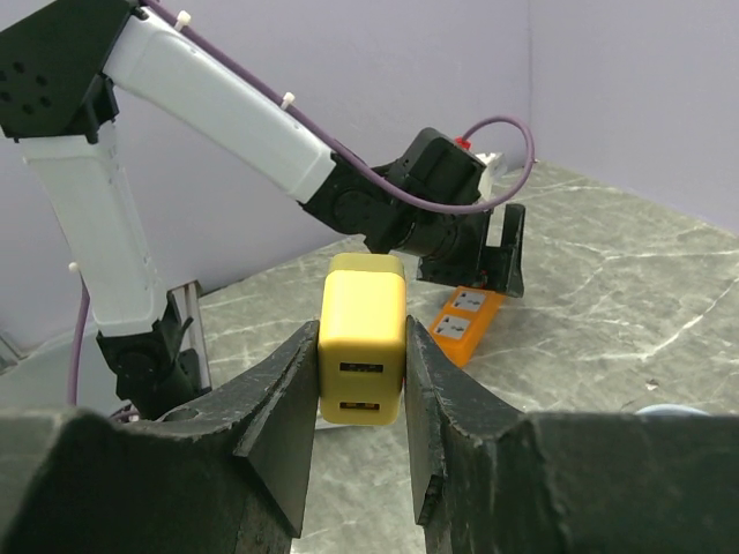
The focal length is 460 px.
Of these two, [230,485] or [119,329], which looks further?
[119,329]

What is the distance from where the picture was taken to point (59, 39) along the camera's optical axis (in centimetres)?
30.0

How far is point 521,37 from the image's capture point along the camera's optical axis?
0.83 meters

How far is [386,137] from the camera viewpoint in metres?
0.81

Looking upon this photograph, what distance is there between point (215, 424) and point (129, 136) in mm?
705

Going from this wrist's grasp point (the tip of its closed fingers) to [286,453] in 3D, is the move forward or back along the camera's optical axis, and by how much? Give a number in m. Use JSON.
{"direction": "back", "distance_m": 0.050}

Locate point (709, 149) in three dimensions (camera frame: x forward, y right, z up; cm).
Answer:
(60.1, 44.4, 16.7)

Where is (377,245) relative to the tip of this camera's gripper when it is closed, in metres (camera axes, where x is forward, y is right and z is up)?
(0.285, 0.004, 0.046)

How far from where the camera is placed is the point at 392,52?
747mm

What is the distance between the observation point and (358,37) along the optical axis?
28.11 inches

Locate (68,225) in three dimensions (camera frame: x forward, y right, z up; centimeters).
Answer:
(37.8, -26.0, 4.1)

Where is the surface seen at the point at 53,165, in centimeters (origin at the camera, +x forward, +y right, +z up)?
(35.1, -25.3, 8.5)

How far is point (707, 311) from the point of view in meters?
0.51

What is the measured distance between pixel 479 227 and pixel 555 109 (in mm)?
480

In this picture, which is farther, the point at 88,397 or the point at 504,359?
the point at 88,397

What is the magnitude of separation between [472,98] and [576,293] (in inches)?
17.87

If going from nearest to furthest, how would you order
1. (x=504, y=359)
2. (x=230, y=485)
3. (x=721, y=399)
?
(x=230, y=485) < (x=721, y=399) < (x=504, y=359)

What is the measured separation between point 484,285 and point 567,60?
50.5 cm

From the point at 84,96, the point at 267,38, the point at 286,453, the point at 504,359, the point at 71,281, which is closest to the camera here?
the point at 286,453

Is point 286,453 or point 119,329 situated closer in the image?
point 286,453

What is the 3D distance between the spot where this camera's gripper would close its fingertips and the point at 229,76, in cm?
28.3

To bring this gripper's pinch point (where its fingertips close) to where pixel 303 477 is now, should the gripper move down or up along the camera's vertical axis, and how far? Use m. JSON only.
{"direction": "down", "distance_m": 0.034}

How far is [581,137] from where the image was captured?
805 mm

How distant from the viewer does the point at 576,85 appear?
2.536 ft

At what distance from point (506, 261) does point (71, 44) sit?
1.385 ft

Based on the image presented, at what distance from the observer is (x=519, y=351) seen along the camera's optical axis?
0.52m

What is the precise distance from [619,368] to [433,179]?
0.28 m
